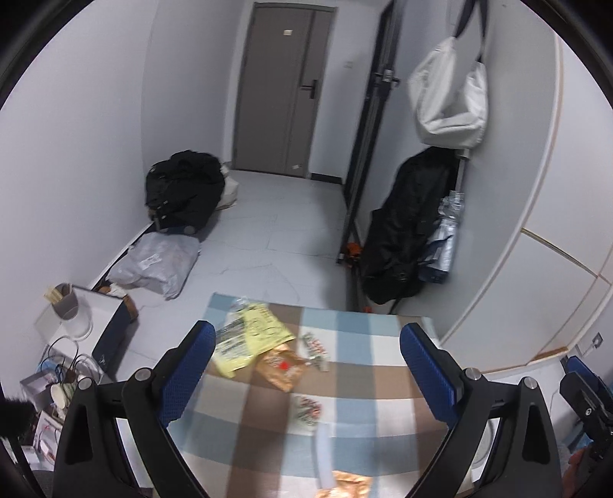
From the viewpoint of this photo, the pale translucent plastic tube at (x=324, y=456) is 21.8 cm away.
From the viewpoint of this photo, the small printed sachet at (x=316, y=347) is 33.4 cm away.
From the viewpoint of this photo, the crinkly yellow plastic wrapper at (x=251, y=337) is 32.8 cm away.
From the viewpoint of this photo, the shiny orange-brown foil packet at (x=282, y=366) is 31.5 cm away.
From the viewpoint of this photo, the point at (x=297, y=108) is 195.3 cm away.
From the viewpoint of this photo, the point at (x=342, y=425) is 25.7 cm away.
